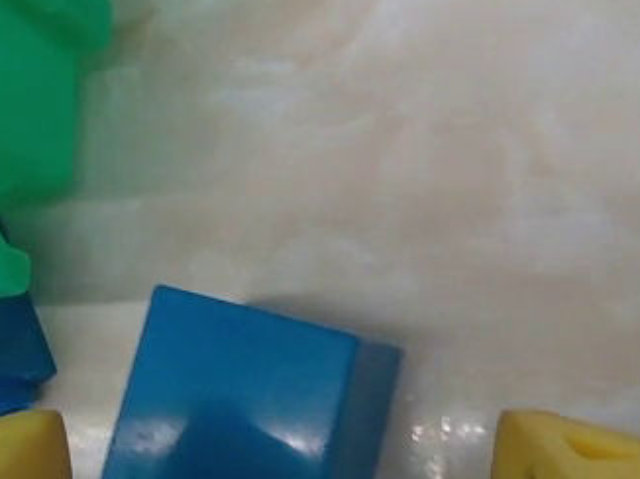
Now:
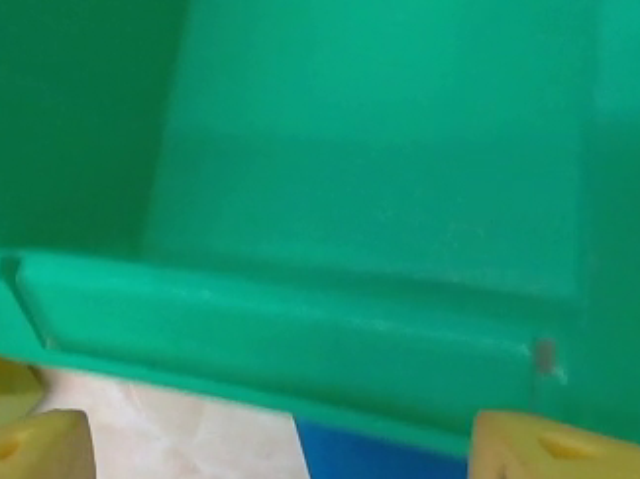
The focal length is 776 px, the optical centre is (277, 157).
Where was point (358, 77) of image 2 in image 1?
out of view
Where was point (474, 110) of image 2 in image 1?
out of view
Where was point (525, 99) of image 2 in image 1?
hidden
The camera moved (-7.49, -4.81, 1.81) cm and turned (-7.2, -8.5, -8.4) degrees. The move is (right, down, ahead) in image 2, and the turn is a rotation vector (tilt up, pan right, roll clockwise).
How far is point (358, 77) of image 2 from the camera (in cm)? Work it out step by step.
Same point in image 1: out of view, so can't triangulate
Estimated depth: about 17.4 cm
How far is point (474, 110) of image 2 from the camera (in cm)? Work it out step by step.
Same point in image 1: out of view, so can't triangulate
Estimated depth: about 16.1 cm
